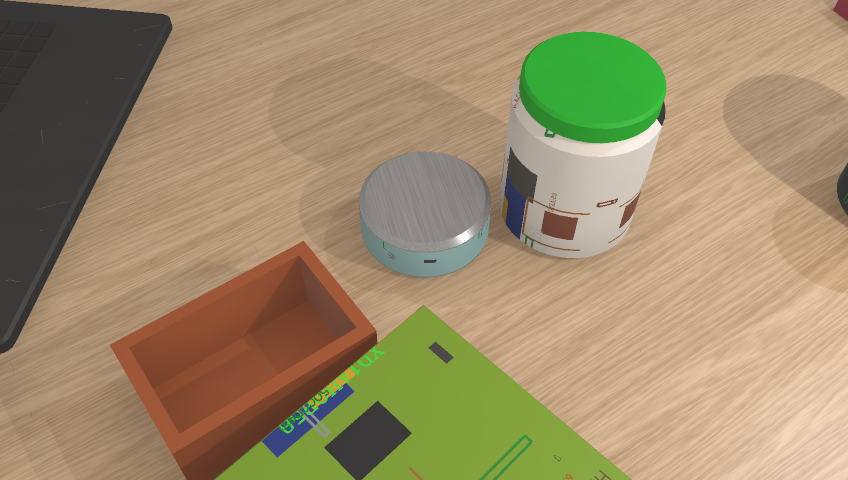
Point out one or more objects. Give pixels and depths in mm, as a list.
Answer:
- jar (580, 142): 456 mm
- bin (243, 356): 487 mm

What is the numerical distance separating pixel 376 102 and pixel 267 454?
31.5 cm

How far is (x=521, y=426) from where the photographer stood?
40.5 cm

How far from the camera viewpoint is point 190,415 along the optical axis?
0.463 meters

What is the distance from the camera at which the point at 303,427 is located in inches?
15.90

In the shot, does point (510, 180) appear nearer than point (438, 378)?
No

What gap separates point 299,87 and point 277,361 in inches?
9.60

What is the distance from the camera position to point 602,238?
20.43 inches

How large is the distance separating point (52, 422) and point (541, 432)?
0.274 m

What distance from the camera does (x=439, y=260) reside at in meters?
0.509

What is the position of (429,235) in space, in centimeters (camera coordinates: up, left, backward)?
(0.3, -0.3, -50.4)

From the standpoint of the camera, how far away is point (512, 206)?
0.526 m

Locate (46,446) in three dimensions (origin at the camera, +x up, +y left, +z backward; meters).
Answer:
(-0.114, 0.209, -0.455)

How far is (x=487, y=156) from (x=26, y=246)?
31.4cm

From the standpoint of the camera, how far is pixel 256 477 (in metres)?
0.388

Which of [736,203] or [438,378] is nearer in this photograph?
[438,378]

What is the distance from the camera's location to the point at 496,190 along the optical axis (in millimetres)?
573

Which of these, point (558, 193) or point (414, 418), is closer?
point (414, 418)
